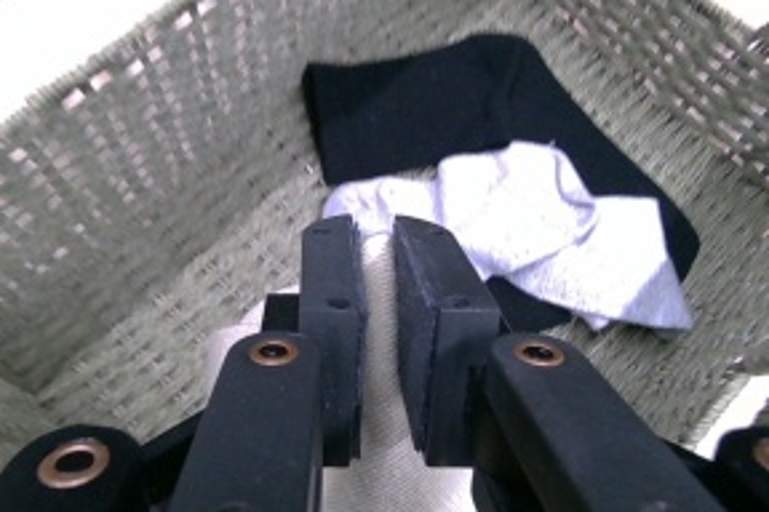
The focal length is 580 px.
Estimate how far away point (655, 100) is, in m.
0.351
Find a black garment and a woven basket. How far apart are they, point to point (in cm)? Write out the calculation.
Black garment: at (460, 100), depth ≈ 33.5 cm
Woven basket: at (20, 300), depth ≈ 27.8 cm
Offset in the image plane ≈ 25.1 cm
Depth offset = 33.5 − 27.8 = 5.7 cm
Distance = √(offset in the image plane² + depth offset²) = √(25.1² + 5.7²) = 25.7 cm
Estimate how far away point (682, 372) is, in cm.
28.2
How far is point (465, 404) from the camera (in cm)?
8.6
